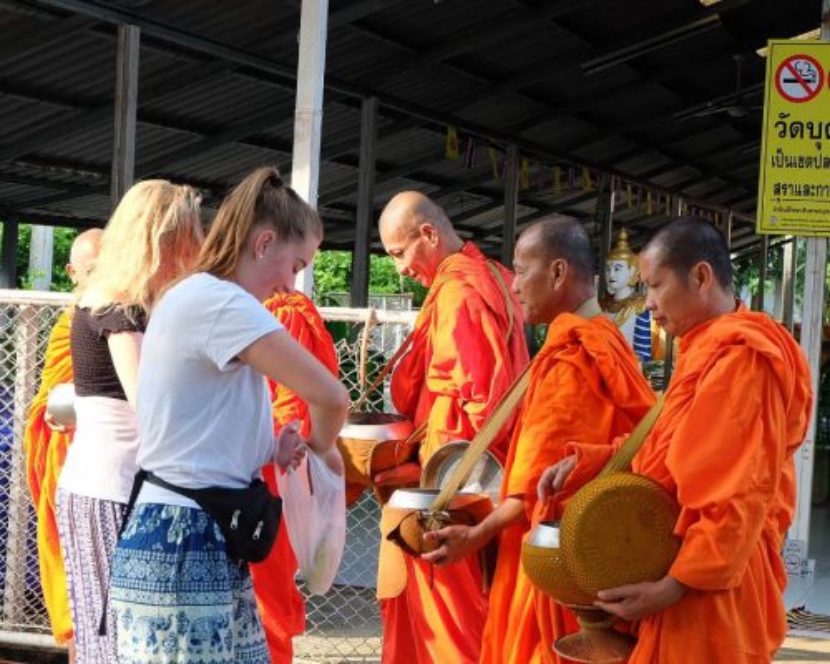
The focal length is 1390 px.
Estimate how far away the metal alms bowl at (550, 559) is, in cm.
309.0
